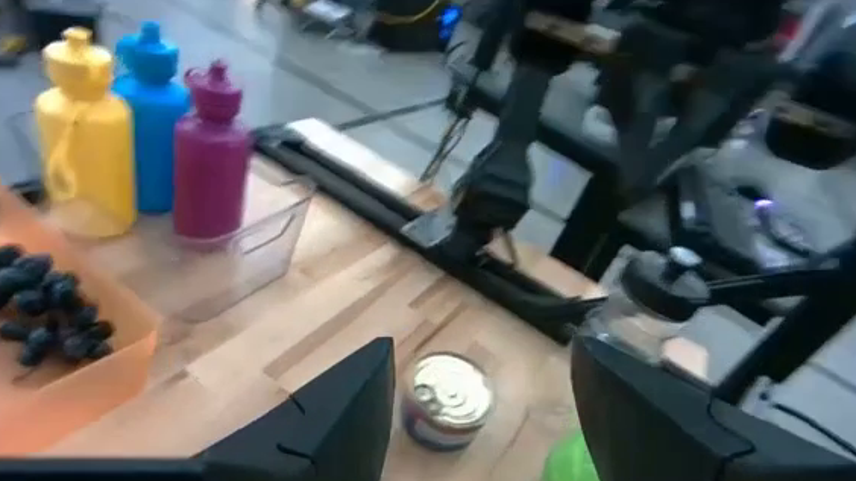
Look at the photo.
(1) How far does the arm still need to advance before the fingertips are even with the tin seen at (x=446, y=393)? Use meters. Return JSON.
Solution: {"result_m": 0.282}
